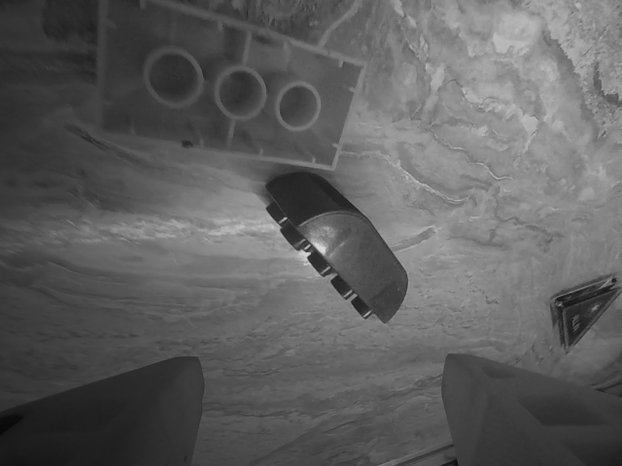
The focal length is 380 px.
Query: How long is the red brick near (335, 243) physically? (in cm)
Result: 6.7 cm
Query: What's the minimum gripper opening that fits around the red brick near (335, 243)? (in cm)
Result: 2.5 cm
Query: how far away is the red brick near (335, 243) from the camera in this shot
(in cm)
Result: 12.1 cm
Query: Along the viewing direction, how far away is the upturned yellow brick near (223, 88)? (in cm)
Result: 9.8 cm
